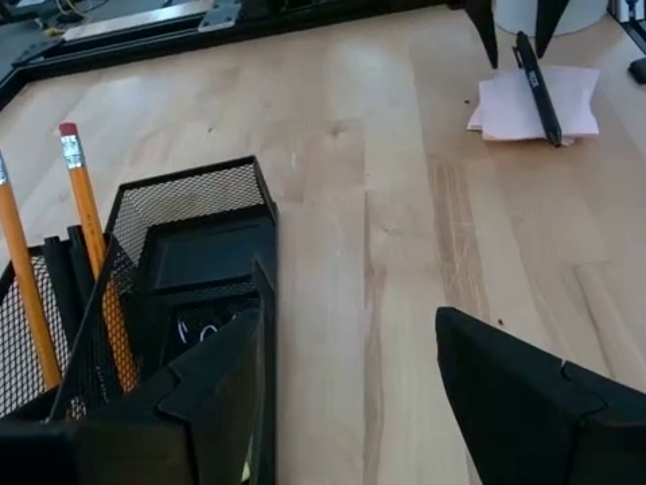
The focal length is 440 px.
Input: Work out which of the surface at (90, 257) and the surface at (146, 437) is closer to the camera.
Output: The surface at (146, 437).
Input: Can you tell how far the organizer at (195, 271) is from the camera? [centimeters]
Output: 30.3 centimetres.
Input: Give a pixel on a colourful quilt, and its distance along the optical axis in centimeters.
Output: Colourful quilt not found.
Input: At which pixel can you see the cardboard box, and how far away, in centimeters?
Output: Cardboard box not found.
